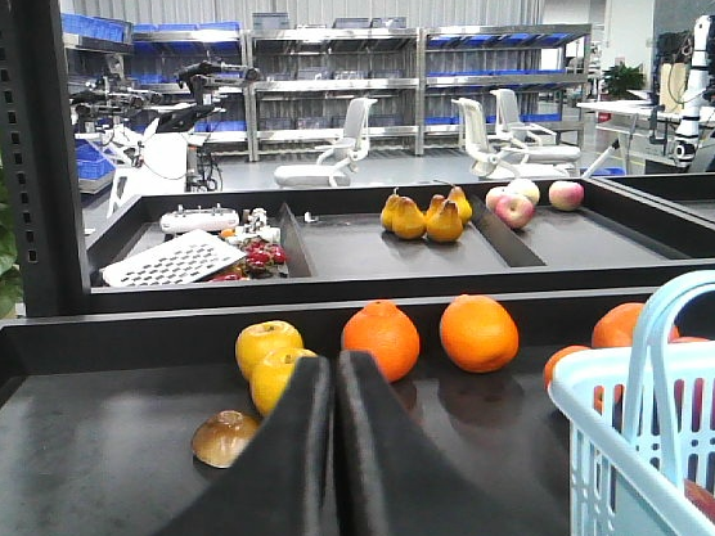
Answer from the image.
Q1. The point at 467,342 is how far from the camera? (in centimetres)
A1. I'd estimate 74.8 centimetres.

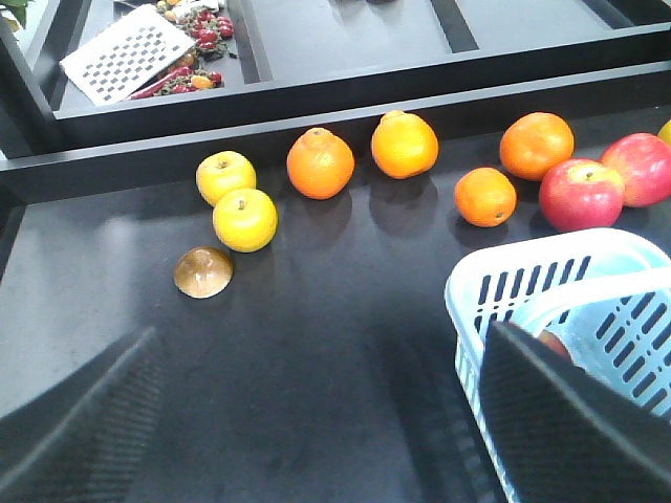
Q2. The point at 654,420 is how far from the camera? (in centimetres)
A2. I'd estimate 7.8 centimetres.

